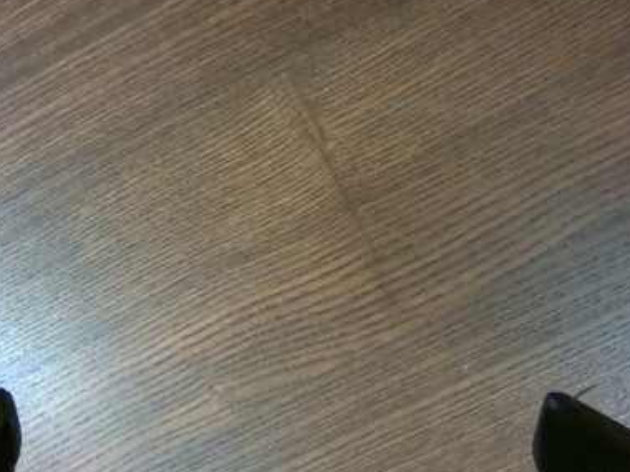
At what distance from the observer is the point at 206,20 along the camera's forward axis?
0.635 ft

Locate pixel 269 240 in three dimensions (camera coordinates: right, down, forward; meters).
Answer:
(-0.017, 0.002, 0.197)

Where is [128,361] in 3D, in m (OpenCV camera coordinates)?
(-0.070, 0.047, 0.199)

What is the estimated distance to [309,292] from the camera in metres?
0.197

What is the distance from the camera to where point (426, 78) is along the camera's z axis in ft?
0.637

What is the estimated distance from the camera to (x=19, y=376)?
199 mm

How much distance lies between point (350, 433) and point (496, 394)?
5.4cm

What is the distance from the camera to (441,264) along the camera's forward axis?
197 mm

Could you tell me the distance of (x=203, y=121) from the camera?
0.195 meters

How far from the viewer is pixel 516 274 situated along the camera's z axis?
0.197 metres

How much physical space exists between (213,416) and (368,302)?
0.235 feet

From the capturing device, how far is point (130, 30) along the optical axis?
19.4 centimetres

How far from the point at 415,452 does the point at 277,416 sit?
0.169 feet

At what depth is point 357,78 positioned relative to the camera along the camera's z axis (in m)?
0.194

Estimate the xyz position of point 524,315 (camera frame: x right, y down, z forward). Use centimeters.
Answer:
(7.4, 2.8, 19.7)

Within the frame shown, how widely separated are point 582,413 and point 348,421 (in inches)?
4.85

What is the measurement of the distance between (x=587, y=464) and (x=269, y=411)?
0.133 metres

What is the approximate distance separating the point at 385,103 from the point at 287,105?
3.5 centimetres
